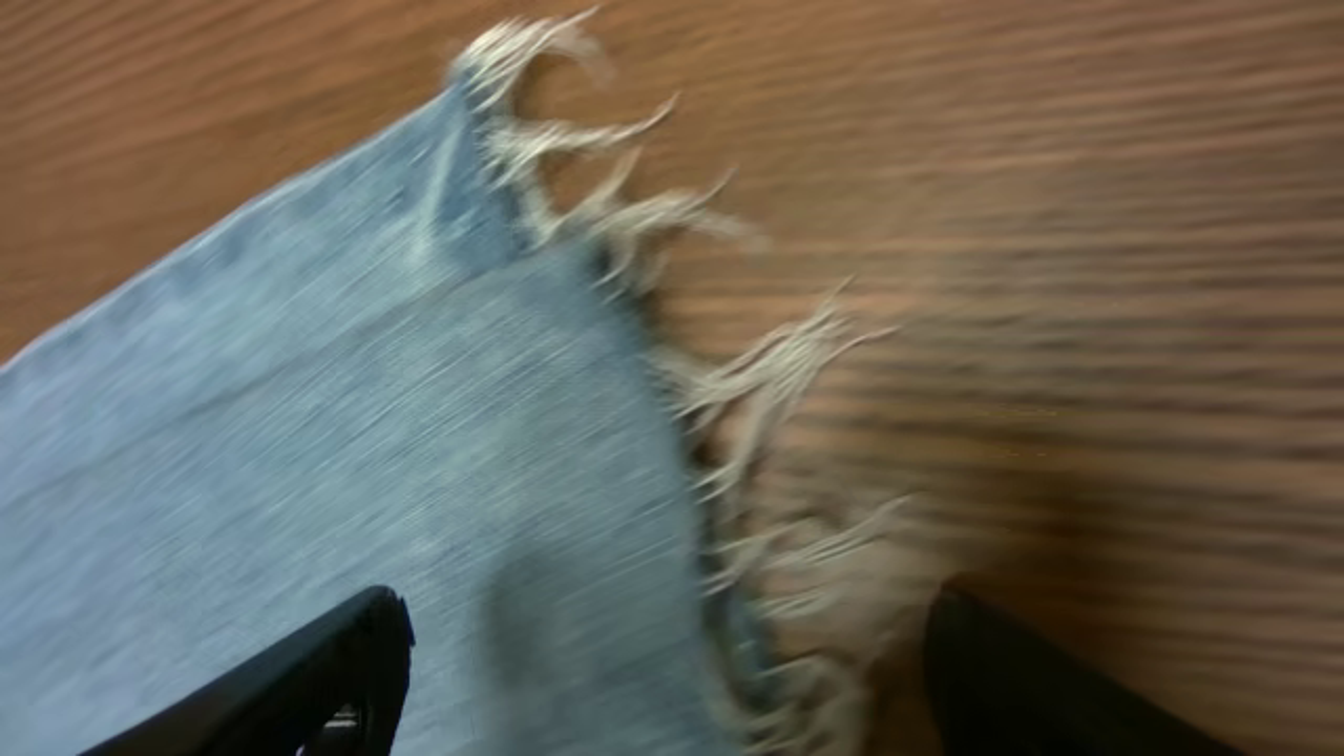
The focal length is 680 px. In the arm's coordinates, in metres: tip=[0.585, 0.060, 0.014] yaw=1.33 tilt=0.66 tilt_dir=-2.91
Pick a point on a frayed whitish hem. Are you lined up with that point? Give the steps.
Frayed whitish hem: pixel (801, 721)
Going straight down, the gripper lands at: (706, 601)
Gap right in the image ≈ 0.015 m
Gap up in the image ≈ -0.017 m
Image right, in the arm's axes = (cos(yaw), sin(yaw)) = (cos(1.33), sin(1.33)) = (0.238, 0.971)
Image up, in the arm's axes = (-sin(yaw), cos(yaw)) = (-0.971, 0.238)
Move = gap right · image right + gap up · image up = 0.015 · (0.238, 0.971) + (-0.017) · (-0.971, 0.238) = (0.020, 0.011) m
Goal = tip + move = (0.585, 0.060) + (0.020, 0.011) = (0.605, 0.071) m
Length of the move = √(0.020² + 0.011²) = 0.023 m
Lined up (within 0.02 m)? 0.023 ≥ 0.02, so no
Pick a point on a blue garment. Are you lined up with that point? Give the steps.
Blue garment: pixel (343, 410)
Going straight down, the gripper lands at: (706, 601)
Gap right in the image ≈ -0.083 m
Gap up in the image ≈ 0.035 m
Image right, in the arm's axes = (cos(yaw), sin(yaw)) = (cos(1.33), sin(1.33)) = (0.238, 0.971)
Image up, in the arm's axes = (-sin(yaw), cos(yaw)) = (-0.971, 0.238)
Move = gap right · image right + gap up · image up = -0.083 · (0.238, 0.971) + 0.035 · (-0.971, 0.238) = (-0.054, -0.072) m
Goal = tip + move = (0.585, 0.060) + (-0.054, -0.072) = (0.531, -0.012) m
Length of the move = √((-0.054)² + (-0.072)²) = 0.090 m
Lined up (within 0.02 m)? 0.090 ≥ 0.02, so no
